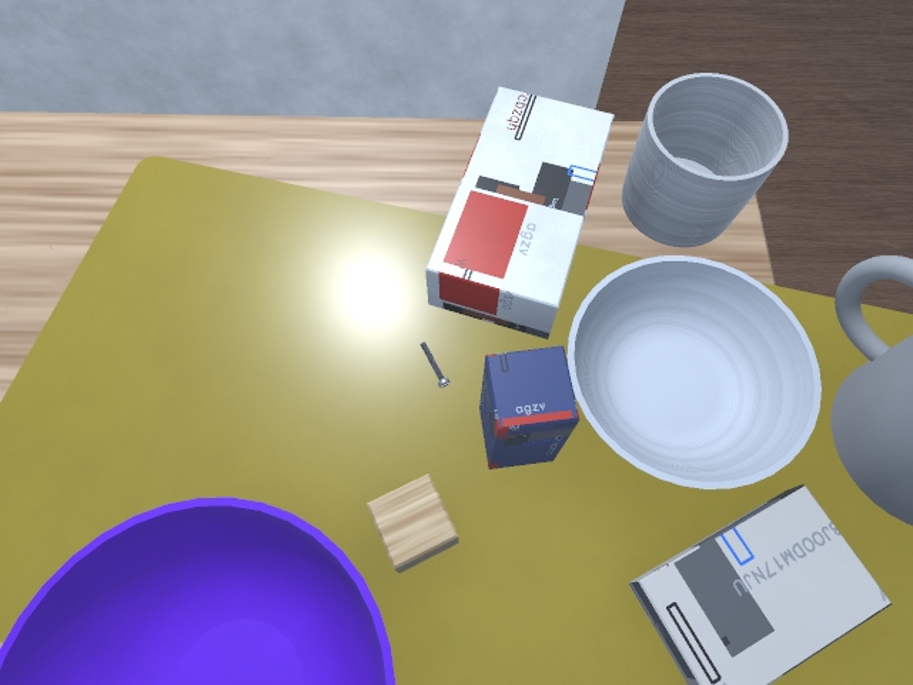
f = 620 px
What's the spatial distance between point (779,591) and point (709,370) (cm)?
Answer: 10.0
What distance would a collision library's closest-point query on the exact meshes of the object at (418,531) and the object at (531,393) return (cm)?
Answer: 2.6
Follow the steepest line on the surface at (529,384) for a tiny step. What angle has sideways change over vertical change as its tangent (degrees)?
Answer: 90
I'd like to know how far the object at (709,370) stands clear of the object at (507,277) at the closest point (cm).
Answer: 0.8
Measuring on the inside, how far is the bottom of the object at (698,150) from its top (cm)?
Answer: 5.6
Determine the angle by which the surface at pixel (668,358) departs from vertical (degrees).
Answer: 90
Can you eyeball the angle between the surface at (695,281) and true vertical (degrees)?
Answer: 29
